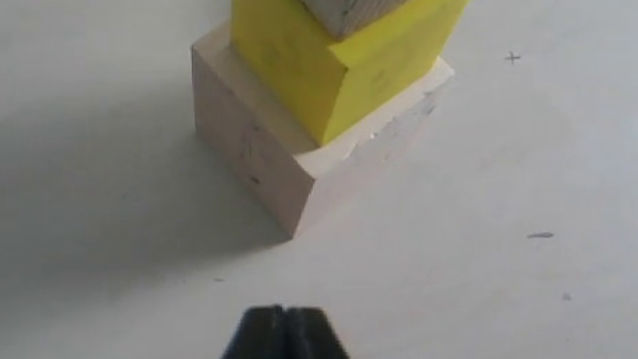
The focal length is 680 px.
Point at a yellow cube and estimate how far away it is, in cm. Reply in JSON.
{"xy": [331, 81], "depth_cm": 22.5}
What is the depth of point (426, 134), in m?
0.364
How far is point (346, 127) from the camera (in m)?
0.265
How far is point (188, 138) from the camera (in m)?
0.350
